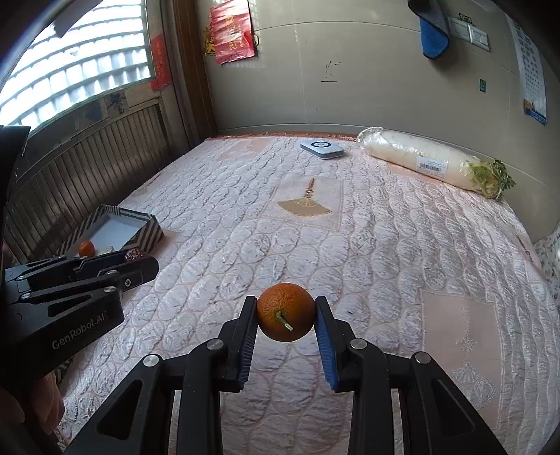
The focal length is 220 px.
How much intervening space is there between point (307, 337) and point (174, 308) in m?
0.130

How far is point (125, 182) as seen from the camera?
493 millimetres

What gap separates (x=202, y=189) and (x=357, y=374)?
37.1 centimetres

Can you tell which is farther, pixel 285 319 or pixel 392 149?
pixel 392 149

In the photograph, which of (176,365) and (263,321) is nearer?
(176,365)

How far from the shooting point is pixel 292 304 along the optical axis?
0.103m

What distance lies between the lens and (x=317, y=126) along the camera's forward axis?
2.191ft

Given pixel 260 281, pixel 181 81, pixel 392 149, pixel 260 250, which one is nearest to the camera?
pixel 260 281

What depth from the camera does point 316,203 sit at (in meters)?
0.289

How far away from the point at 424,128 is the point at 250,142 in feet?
1.903

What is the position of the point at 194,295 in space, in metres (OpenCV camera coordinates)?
(-0.087, 0.046, 0.200)

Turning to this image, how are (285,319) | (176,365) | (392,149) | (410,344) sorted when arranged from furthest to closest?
(392,149)
(410,344)
(285,319)
(176,365)

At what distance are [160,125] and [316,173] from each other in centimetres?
58.6

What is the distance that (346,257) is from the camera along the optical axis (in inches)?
8.48

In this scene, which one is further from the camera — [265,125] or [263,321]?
[265,125]

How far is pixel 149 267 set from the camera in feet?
0.468

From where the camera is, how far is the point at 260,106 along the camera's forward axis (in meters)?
0.670

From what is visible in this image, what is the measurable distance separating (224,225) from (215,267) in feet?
0.242

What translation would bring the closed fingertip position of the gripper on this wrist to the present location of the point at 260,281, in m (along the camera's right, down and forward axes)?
(-0.021, -0.005, 0.076)

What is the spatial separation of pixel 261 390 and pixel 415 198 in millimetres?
317

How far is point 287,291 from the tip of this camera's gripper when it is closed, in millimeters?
26

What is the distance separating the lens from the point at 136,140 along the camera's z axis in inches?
19.24

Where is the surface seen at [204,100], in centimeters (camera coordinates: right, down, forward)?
(-30.1, -57.8, 65.6)

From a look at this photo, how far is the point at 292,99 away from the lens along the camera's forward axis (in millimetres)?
620

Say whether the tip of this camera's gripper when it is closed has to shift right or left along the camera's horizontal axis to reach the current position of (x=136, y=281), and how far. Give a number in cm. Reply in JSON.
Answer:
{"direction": "left", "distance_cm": 10.1}

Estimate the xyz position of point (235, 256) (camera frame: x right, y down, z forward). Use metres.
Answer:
(-0.050, 0.008, 0.232)

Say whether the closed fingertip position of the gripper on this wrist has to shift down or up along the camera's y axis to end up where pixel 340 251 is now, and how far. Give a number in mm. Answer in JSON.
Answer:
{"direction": "up", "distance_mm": 34}
